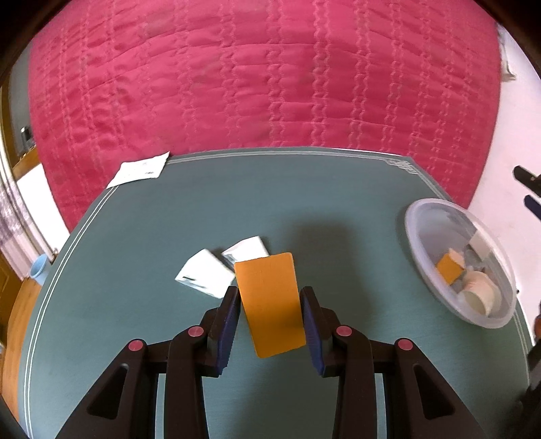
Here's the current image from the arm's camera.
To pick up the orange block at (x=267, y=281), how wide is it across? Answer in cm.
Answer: About 2.8 centimetres.
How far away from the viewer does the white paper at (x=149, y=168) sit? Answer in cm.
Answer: Somewhere near 38.8 centimetres.
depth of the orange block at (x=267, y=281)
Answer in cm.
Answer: Looks like 10.0 centimetres.
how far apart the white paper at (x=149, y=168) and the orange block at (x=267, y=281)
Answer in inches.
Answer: Close to 17.1 inches.
